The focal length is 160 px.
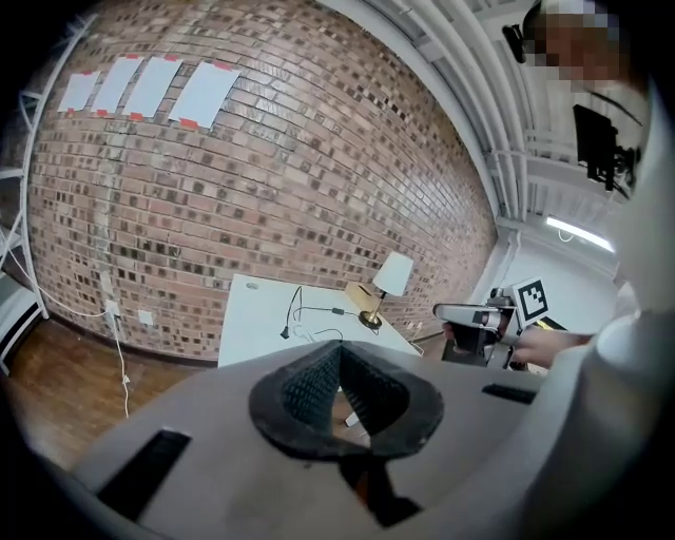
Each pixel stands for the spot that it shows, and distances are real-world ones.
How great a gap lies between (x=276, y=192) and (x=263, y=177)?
89 mm

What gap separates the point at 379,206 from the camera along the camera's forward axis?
3.045 feet

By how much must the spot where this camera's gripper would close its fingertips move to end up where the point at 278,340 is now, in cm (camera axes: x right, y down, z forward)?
(-19.8, 18.6, 35.0)

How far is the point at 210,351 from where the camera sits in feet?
2.544

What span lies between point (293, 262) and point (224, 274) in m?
0.358

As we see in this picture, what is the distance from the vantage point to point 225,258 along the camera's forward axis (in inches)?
25.83

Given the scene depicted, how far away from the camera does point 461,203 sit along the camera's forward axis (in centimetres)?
136.2

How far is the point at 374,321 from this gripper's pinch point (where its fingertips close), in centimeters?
71.8

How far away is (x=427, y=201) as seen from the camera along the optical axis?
1114mm

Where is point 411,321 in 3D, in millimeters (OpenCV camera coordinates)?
(886, 685, 1777)

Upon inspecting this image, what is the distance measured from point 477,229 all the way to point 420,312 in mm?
1447

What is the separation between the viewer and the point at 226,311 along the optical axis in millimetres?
463

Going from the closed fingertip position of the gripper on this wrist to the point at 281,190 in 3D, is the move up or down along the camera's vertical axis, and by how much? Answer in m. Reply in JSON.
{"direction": "up", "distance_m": 0.391}

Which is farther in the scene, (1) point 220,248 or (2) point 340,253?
(2) point 340,253

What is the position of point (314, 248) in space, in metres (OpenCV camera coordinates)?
(-0.130, -0.090, 0.852)

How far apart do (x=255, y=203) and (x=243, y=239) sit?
0.587 feet

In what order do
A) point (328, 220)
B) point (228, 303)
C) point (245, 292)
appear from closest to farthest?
point (228, 303) → point (245, 292) → point (328, 220)

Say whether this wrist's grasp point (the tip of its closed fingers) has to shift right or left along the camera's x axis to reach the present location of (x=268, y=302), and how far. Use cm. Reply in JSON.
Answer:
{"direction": "left", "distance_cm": 30.2}

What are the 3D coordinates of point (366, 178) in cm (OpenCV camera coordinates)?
(15.4, -48.2, 81.9)

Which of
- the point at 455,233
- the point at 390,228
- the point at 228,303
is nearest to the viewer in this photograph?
the point at 228,303

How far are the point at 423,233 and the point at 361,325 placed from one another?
3.133 feet

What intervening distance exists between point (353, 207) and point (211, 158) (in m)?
0.722

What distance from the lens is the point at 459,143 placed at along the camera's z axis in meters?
1.045

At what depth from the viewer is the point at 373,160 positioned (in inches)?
31.23

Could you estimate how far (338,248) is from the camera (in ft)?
3.007

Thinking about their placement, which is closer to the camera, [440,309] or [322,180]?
[440,309]

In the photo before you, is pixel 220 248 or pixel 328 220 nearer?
pixel 220 248
